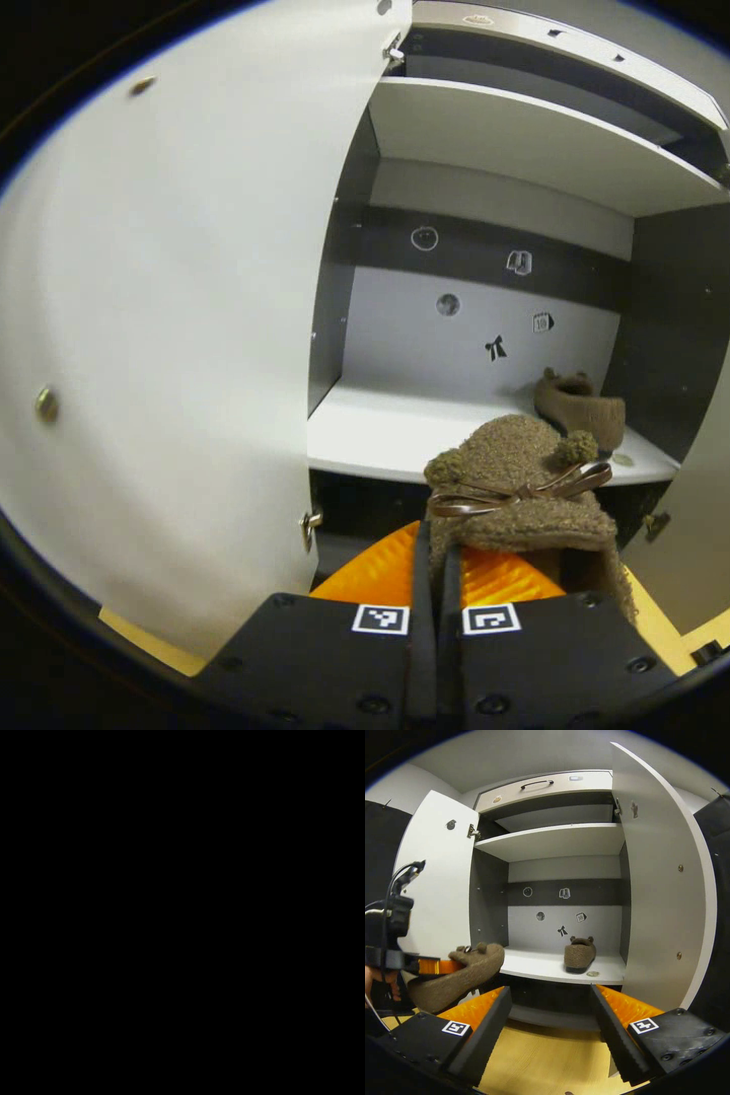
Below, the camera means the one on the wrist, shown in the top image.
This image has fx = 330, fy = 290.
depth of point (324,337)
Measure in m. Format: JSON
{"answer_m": 0.39}
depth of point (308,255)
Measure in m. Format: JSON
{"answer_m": 0.24}
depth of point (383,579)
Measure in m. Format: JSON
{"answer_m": 0.08}
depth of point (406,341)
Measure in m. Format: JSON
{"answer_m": 0.52}
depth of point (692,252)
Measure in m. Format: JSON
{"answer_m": 0.24}
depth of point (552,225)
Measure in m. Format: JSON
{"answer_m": 0.42}
